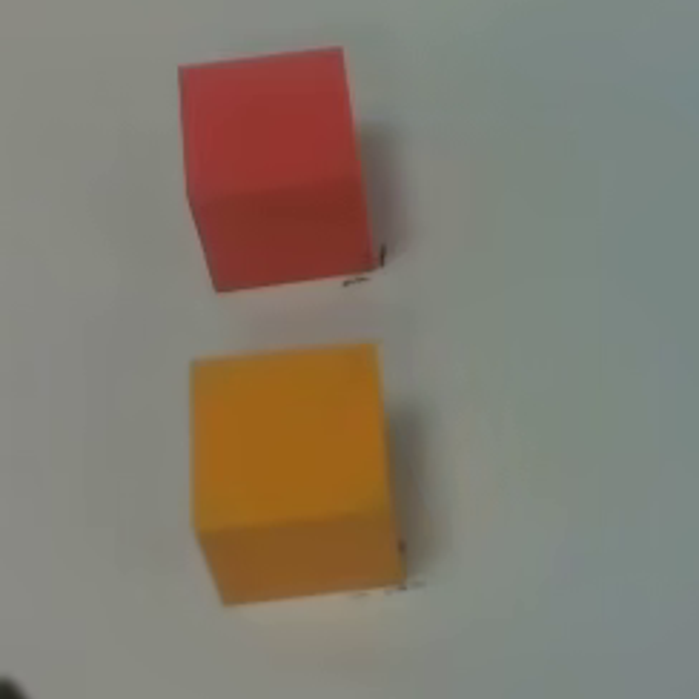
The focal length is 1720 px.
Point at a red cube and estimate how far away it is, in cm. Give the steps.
Position in the image: (267, 124)
Edge pixels: (258, 59), (288, 280)
Size in pixels = sqrt((288 - 258)^2 + (280 - 59)^2) = 223 px
True size ≈ 5.4 cm
Distance from the camera = focal length * true size / size in pixels = 1720 * 5.4 / 223 = 41.7 cm
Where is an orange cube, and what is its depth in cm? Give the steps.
Position in the image: (293, 468)
Edge pixels: (277, 352), (304, 594)
Size in pixels = sqrt((304 - 277)^2 + (594 - 352)^2) = 244 px
True size ≈ 5.3 cm
Distance from the camera = focal length * true size / size in pixels = 1720 * 5.3 / 244 = 37.4 cm
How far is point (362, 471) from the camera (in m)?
0.354
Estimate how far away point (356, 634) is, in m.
0.375
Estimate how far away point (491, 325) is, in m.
0.420
